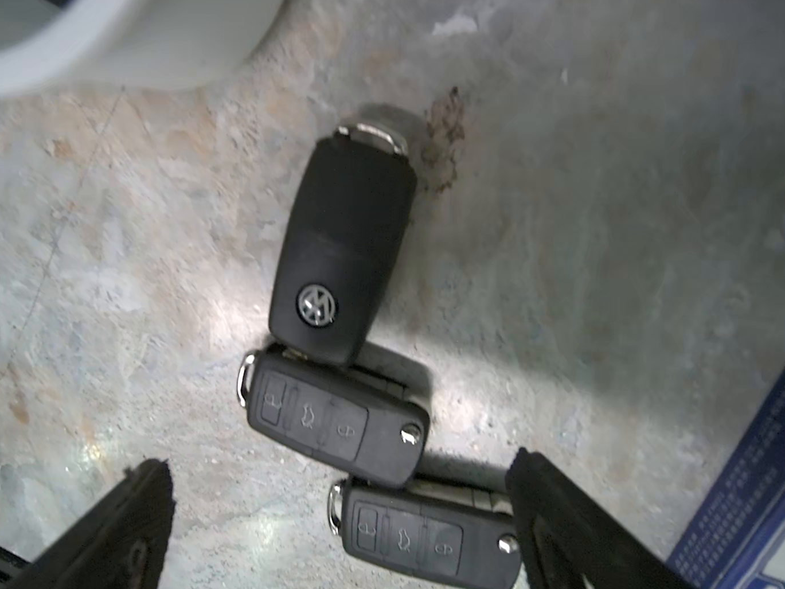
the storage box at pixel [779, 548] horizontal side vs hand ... right
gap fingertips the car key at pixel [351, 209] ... 8.0 cm
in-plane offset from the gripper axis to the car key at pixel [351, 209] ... right 0.3 cm and up 6.1 cm
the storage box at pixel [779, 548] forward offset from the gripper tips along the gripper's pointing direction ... 0.6 cm
